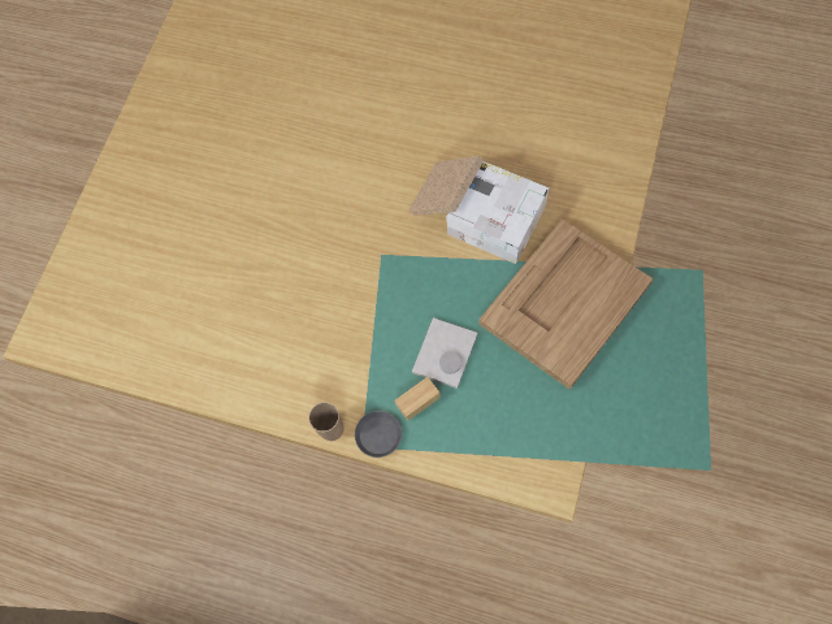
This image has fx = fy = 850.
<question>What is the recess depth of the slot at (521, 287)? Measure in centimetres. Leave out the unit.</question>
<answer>0.5</answer>
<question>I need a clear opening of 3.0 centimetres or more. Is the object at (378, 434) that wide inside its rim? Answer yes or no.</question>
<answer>Yes.</answer>
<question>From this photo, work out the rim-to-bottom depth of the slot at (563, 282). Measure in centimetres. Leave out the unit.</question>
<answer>1.1</answer>
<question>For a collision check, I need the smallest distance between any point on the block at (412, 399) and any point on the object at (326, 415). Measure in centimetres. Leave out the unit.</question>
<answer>7.3</answer>
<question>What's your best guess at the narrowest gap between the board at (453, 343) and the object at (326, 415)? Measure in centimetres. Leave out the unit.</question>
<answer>11.4</answer>
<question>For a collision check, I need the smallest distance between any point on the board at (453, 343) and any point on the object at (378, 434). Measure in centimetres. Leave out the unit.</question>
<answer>6.5</answer>
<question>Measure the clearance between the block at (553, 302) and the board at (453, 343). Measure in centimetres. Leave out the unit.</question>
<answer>1.3</answer>
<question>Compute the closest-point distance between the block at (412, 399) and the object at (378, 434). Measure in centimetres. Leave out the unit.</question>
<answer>1.1</answer>
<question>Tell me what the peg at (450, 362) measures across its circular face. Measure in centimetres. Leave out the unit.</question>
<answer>2.9</answer>
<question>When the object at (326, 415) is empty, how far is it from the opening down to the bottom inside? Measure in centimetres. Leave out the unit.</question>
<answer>6.1</answer>
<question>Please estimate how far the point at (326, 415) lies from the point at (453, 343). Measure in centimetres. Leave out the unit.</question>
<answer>19.5</answer>
